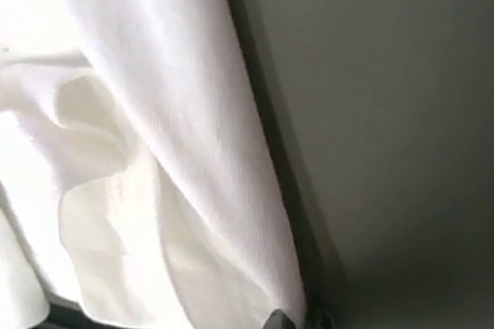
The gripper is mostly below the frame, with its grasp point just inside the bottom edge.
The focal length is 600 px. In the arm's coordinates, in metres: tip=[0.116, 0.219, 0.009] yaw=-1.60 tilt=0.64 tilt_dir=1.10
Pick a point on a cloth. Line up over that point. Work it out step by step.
Cloth: pixel (37, 55)
Spot straight below the gripper: (305, 317)
Error right in the picture ~ -0.082 m
Error up in the picture ~ 0.053 m
Picture right, in the arm's axes = (cos(yaw), sin(yaw)) = (cos(-1.60), sin(-1.60)) = (-0.029, -1.000)
Picture up, in the arm's axes = (-sin(yaw), cos(yaw)) = (1.000, -0.029)
Move = error right * picture right + error up * picture up = -0.082 * (-0.029, -1.000) + 0.053 * (1.000, -0.029) = (0.055, 0.080) m
Target = tip + move = (0.116, 0.219) + (0.055, 0.080) = (0.171, 0.299) m
Distance to move = sqrt(0.055**2 + 0.080**2) = 0.097 m
Lined up before the move (within 0.02 m)? 0.097 >= 0.02, so no
